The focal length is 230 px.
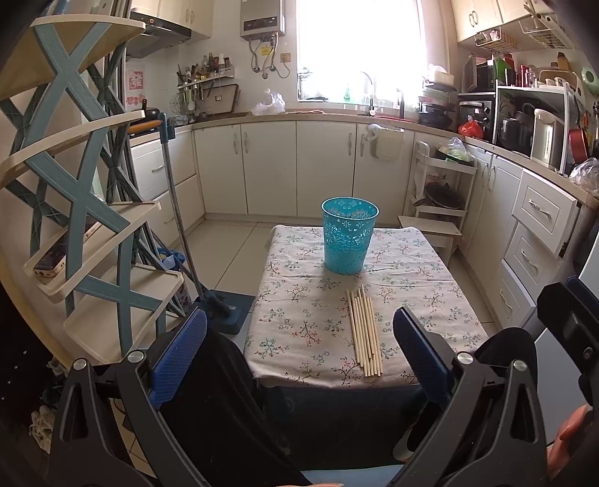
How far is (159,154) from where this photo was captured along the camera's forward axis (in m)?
1.119

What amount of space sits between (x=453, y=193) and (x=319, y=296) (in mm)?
1265

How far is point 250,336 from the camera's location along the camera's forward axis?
15.74 inches

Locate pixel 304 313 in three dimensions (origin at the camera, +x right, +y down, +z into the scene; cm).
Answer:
(1.3, 14.2, 45.6)

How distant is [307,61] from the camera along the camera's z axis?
4.905 ft

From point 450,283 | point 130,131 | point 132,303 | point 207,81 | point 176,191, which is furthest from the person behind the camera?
point 207,81

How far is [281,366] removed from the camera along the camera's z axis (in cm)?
34.7

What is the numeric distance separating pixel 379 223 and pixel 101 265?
1589 millimetres

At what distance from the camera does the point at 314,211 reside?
1.610m

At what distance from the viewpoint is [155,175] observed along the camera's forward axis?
3.667ft

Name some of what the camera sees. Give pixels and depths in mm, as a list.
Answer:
- mop [230,313]: 909 mm
- turquoise perforated plastic holder [349,235]: 497 mm
- floral cloth [296,300]: 490 mm

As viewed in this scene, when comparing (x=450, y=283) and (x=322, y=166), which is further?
(x=322, y=166)

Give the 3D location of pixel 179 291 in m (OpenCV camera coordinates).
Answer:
(-0.481, 0.193, 0.838)

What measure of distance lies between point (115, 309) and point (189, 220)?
1303 mm

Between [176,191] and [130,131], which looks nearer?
[130,131]

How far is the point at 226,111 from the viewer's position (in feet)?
5.436

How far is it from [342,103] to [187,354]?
2034 mm

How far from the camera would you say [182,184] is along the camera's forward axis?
1411mm
